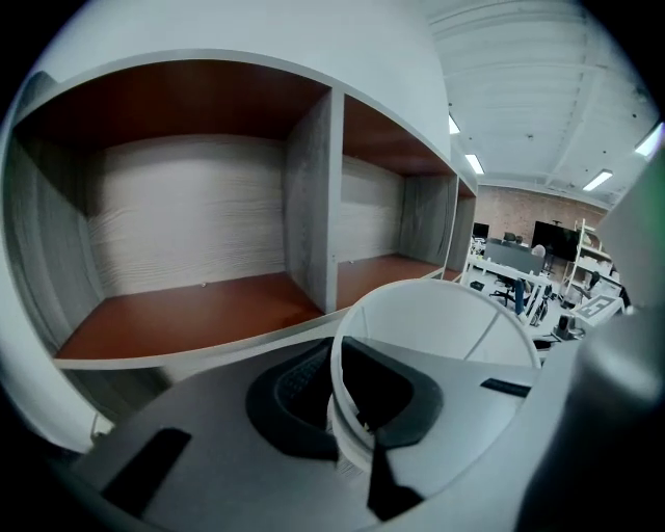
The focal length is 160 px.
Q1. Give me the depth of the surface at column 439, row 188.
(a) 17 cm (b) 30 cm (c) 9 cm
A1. (b) 30 cm

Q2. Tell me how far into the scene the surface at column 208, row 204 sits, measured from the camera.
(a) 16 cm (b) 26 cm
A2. (a) 16 cm

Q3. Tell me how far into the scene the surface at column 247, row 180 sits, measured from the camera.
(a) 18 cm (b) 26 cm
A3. (a) 18 cm

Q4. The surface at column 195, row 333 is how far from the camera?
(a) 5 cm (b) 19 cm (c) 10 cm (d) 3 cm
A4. (c) 10 cm

